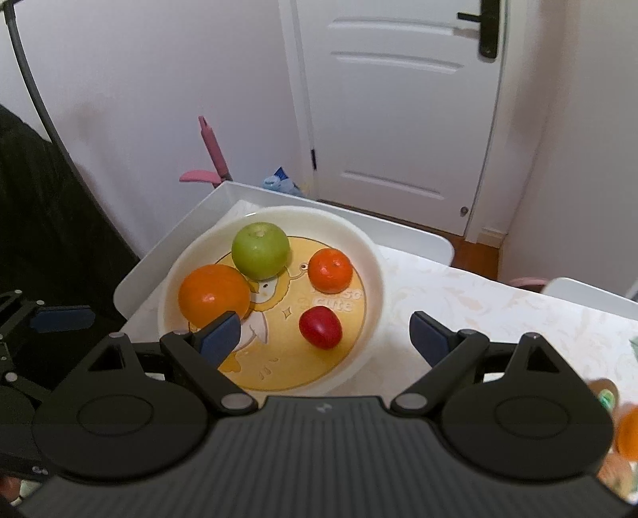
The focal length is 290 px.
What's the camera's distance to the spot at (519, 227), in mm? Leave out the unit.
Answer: 965
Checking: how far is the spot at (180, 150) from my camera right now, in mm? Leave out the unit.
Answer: 769
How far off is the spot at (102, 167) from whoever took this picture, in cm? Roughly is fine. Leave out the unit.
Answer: 56
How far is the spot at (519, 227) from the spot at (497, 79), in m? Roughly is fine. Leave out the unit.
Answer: 0.56
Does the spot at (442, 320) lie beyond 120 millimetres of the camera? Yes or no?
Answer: Yes
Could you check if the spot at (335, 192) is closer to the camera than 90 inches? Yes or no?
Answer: Yes
